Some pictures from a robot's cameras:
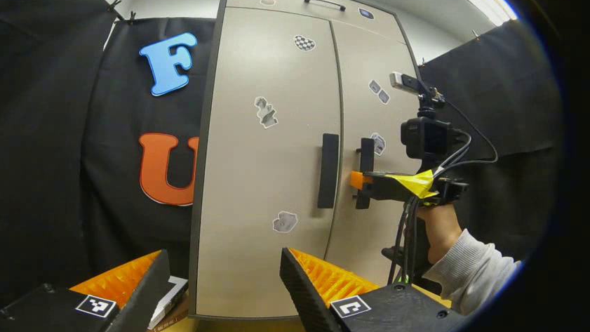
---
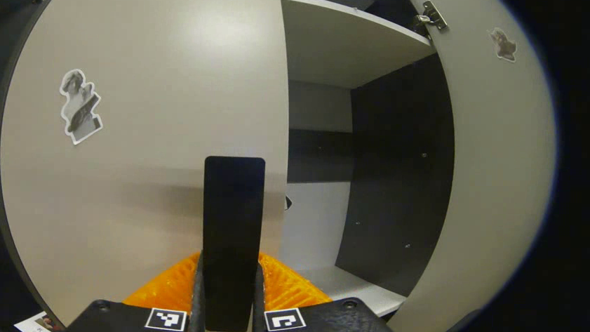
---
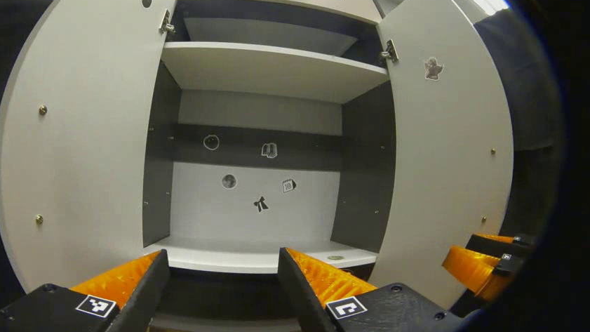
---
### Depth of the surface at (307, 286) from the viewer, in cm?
Approximately 9.8 centimetres

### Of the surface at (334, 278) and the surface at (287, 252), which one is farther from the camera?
The surface at (287, 252)

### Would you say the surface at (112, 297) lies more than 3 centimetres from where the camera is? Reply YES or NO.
YES

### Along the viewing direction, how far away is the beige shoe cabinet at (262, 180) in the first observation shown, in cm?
Approximately 38.7 centimetres

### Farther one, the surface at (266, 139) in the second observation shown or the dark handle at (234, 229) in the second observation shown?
The surface at (266, 139) in the second observation shown

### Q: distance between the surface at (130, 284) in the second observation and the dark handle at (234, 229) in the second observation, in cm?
Approximately 11.3 centimetres

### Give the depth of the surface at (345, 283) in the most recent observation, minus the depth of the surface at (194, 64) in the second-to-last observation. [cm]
-2.5 centimetres

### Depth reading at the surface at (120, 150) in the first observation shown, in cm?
Approximately 64.5 centimetres

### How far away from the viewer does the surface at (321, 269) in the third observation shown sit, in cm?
Approximately 11.8 centimetres

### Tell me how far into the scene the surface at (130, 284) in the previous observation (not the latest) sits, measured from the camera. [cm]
Approximately 11.5 centimetres

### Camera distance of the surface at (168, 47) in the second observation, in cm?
Approximately 11.6 centimetres

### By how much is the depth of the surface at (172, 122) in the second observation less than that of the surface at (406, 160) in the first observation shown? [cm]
35.8 centimetres

